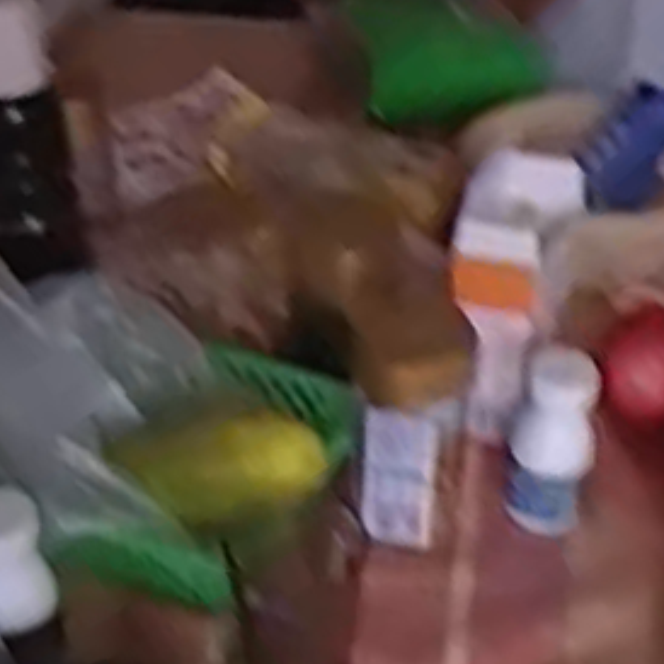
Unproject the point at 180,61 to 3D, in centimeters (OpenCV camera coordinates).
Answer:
(-15.3, -27.2, 143.7)

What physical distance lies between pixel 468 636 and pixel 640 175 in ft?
1.566

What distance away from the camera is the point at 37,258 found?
959 mm

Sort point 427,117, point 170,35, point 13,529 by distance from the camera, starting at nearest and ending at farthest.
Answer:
point 13,529, point 427,117, point 170,35

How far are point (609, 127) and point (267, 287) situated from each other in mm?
295

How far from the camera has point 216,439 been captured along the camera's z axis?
764 mm

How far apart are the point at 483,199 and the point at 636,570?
23.9cm

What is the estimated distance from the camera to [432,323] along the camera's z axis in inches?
30.50

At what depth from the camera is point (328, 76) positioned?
1363 mm

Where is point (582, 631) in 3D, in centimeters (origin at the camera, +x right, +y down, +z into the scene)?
(14.1, 16.8, 77.9)

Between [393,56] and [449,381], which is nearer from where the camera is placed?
[449,381]

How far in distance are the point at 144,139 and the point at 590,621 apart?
63.8 cm

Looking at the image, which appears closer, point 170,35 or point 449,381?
point 449,381

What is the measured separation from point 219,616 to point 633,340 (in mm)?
332

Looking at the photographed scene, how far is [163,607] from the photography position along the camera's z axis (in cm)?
78.7

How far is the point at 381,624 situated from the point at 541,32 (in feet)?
2.257

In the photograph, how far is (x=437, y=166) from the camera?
113.3cm

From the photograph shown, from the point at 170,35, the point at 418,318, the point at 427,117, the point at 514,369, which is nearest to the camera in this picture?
the point at 418,318

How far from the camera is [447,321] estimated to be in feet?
2.536

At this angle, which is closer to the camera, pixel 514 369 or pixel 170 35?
pixel 514 369

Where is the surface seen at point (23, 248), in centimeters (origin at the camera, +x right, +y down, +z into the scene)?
(-20.8, -5.6, 95.0)

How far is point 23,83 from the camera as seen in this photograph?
34.83 inches

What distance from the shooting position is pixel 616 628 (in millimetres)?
780
